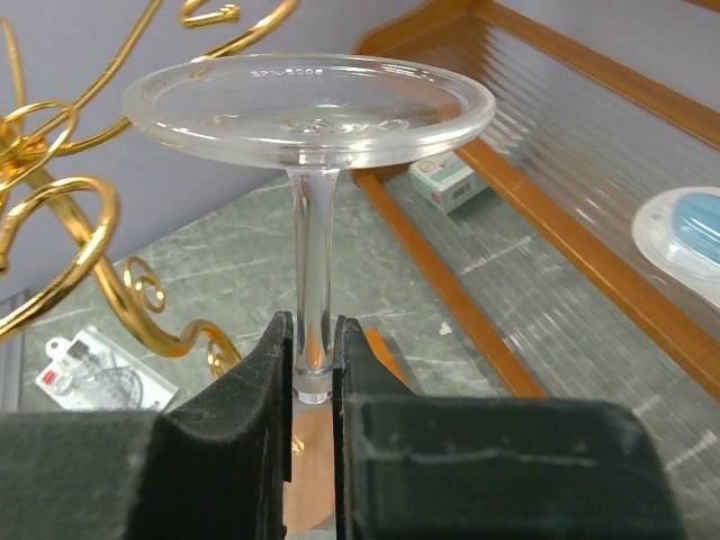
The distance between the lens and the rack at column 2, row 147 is 7 inches.
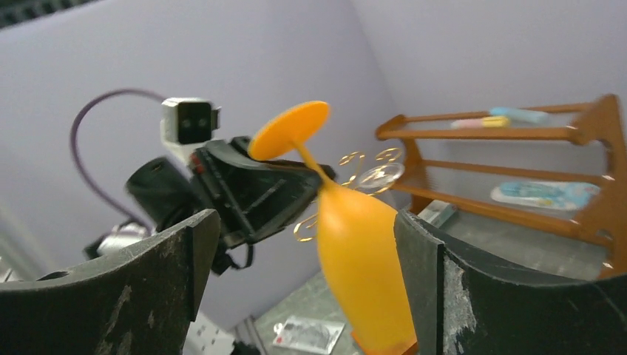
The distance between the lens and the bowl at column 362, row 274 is 8 inches.
